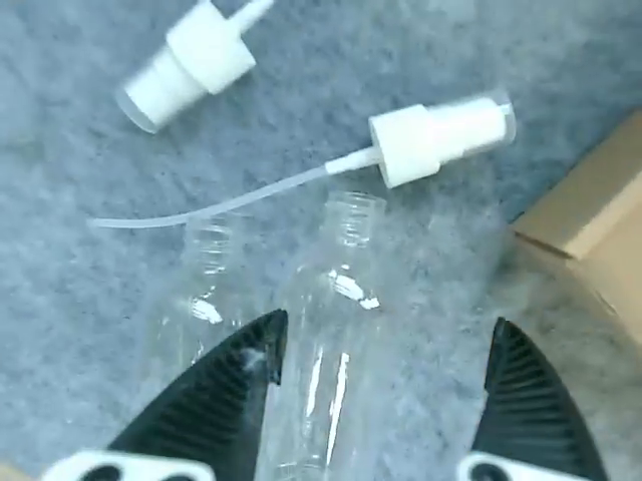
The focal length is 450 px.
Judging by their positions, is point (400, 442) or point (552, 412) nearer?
point (552, 412)

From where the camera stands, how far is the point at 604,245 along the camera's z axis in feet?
0.38

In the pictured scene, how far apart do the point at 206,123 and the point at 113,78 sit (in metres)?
0.04

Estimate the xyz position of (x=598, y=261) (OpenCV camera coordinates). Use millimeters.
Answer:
(68, 5, 117)

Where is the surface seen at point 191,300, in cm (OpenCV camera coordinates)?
(-5.2, 2.2, 16.7)

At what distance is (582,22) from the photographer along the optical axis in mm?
143

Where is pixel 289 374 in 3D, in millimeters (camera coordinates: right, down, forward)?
(-16, 50, 170)

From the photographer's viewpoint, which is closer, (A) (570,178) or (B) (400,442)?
(A) (570,178)

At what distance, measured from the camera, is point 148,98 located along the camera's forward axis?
0.460 feet

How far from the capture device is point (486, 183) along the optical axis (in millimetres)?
153

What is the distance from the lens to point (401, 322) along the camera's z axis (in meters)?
0.16

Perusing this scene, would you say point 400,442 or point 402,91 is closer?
point 402,91

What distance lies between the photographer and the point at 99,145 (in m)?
0.16

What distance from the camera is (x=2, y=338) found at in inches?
6.89

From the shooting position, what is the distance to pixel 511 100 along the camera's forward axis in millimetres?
148

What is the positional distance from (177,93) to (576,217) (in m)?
0.12

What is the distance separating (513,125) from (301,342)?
10.4 centimetres

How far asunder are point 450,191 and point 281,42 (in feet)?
0.25

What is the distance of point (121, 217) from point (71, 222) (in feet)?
0.06

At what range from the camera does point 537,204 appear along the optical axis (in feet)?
0.49

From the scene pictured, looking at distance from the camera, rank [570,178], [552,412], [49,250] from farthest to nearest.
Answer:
[49,250]
[570,178]
[552,412]

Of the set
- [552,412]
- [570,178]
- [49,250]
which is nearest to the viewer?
[552,412]

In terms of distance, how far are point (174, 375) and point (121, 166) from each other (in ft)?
0.26
